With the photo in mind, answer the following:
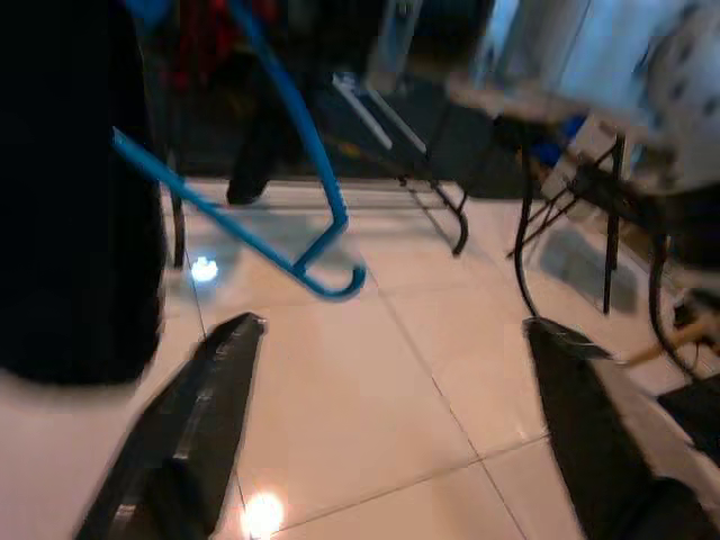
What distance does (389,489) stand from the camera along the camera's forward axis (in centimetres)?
83.4

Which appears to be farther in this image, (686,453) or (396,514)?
(396,514)

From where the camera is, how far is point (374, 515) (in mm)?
809

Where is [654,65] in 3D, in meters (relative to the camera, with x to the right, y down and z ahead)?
(0.097, -0.067, 0.151)

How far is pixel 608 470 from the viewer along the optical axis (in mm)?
74

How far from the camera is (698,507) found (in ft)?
0.21

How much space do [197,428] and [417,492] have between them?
2.854 feet

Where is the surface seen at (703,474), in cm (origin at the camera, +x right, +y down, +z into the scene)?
(4.8, 2.9, 6.5)

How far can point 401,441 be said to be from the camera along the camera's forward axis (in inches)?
34.64

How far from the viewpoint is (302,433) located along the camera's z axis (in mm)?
845

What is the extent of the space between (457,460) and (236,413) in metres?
0.89

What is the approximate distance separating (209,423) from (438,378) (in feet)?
3.10

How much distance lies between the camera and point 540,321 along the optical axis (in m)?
0.11

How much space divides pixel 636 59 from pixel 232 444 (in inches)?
6.56

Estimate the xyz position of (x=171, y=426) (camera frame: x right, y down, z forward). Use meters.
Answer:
(-0.030, 0.025, 0.071)

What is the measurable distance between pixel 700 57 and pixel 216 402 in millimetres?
173

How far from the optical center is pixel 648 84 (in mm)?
154

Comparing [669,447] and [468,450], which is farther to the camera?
[468,450]

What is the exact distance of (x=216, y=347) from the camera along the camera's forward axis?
9.1 cm
